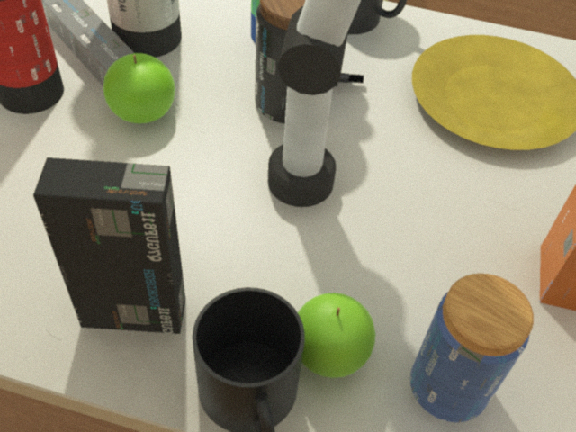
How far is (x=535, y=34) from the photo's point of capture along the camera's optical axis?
95.0cm

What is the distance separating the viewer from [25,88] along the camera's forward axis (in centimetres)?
77.3

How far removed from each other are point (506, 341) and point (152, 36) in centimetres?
57.5

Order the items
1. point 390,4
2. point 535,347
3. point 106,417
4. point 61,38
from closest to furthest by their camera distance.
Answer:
point 106,417
point 535,347
point 61,38
point 390,4

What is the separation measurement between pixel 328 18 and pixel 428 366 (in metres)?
0.293

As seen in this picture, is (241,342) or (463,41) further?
(463,41)

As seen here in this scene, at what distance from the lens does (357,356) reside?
0.574m

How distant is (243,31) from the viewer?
0.921 meters

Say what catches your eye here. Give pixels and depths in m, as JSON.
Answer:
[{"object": "box", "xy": [85, 35], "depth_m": 0.838}, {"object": "jar", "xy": [471, 346], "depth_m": 0.499}]

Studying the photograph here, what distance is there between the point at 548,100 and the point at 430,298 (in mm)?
343

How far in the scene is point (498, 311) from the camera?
50.8cm

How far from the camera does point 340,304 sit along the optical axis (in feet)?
1.917

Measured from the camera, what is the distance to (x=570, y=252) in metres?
0.612

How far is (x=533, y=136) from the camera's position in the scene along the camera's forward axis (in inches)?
31.72

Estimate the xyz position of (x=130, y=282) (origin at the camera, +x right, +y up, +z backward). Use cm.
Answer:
(-12.9, -5.4, -56.8)

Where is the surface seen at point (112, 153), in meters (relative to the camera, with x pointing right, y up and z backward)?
(-0.195, 0.070, -0.770)

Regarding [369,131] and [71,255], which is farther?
[369,131]

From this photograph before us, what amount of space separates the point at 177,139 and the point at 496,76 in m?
0.413
